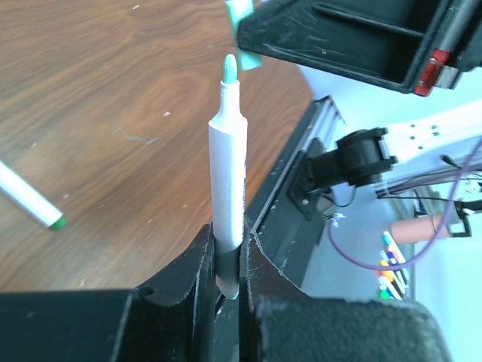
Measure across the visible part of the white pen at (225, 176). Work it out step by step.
Physical size ≈ 1.2 cm
Edges: (210, 176), (245, 176)
Size in pixels = 245 - 210 = 35 px
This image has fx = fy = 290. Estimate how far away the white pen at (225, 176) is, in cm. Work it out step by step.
Depth = focal length × physical size / size in pixels = 290 × 1.2 / 35 = 9.9 cm
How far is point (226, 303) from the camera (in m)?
0.334
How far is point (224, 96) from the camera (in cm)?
8.4
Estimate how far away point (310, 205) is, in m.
0.524
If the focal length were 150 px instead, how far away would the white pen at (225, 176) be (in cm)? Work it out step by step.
Depth = focal length × physical size / size in pixels = 150 × 1.2 / 35 = 5.1 cm
